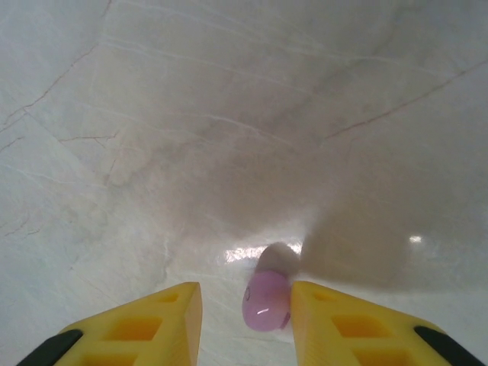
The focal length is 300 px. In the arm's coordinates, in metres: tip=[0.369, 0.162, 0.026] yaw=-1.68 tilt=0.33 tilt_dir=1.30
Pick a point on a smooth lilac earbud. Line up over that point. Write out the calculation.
Smooth lilac earbud: at (267, 296)
Going straight down, the gripper lands at: (250, 285)
Offset right in the image ≈ 0.006 m
Offset up in the image ≈ -0.001 m
Image right, in the arm's axes = (cos(yaw), sin(yaw)) = (cos(-1.68), sin(-1.68)) = (-0.109, -0.994)
Image up, in the arm's axes = (-sin(yaw), cos(yaw)) = (0.994, -0.109)
Move = offset right * image right + offset up * image up = 0.006 * (-0.109, -0.994) + (-0.001) * (0.994, -0.109) = (-0.002, -0.006) m
New position = tip + move = (0.369, 0.162) + (-0.002, -0.006) = (0.367, 0.156) m
Distance to move = sqrt((-0.002)^2 + (-0.006)^2) = 0.006 m
Already lined up (within 0.02 m)? 0.006 < 0.02, so yes
